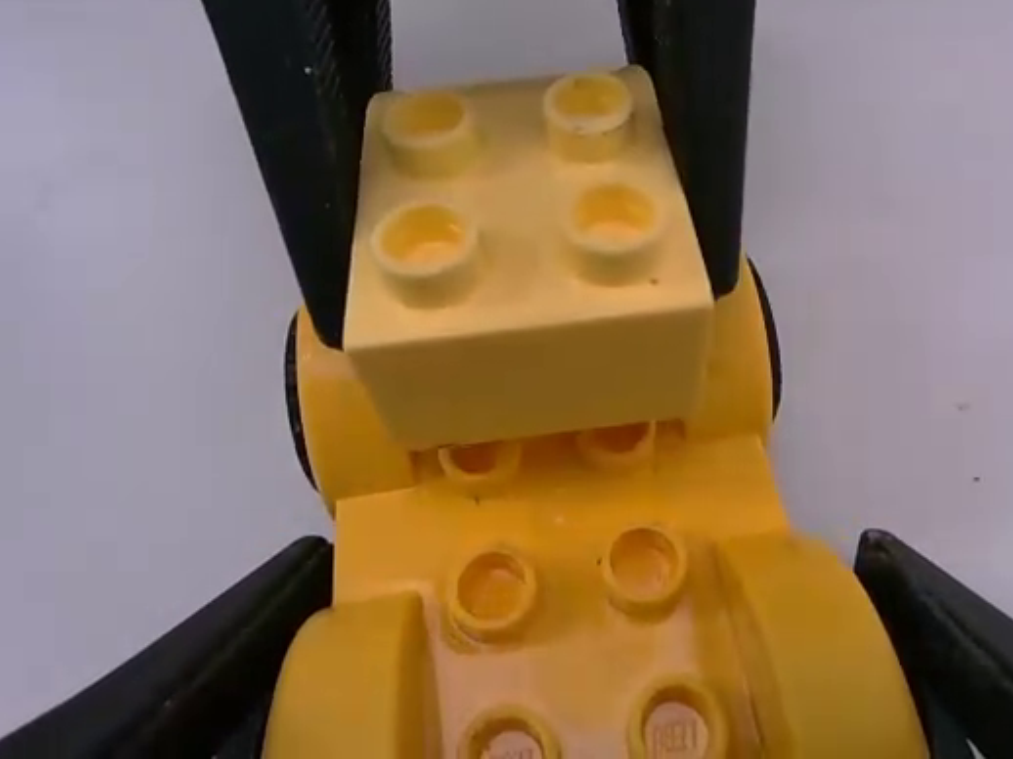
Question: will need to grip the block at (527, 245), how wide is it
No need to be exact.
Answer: 32 mm

